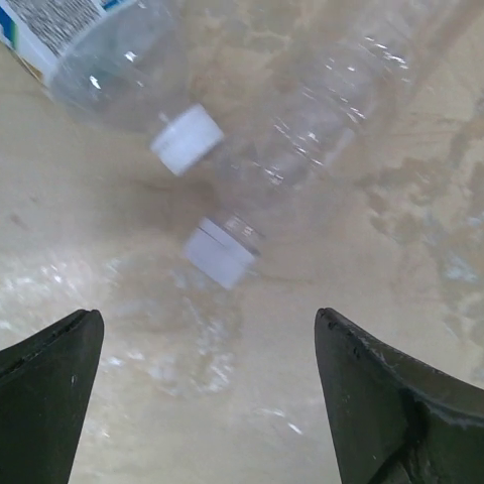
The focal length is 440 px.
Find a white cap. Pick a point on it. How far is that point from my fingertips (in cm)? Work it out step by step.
Where the fingertips would meet: at (207, 317), depth: about 14.8 cm
White cap: at (192, 135), depth: about 18.7 cm
Forward = object depth - fingertip depth = 18.7 - 14.8 = 3.9 cm
Right of the fingertips: about -0.9 cm
Down from the fingertips: about -7.2 cm
Distance = sqrt(forward^2 + right^2 + down^2) = sqrt(3.9^2 + (-0.9)^2 + (-7.2)^2) = 8.2 cm
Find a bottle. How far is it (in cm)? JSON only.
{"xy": [357, 75], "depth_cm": 24.5}
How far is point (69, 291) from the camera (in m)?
0.230
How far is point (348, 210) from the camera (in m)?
0.251
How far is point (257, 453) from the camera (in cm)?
25.7
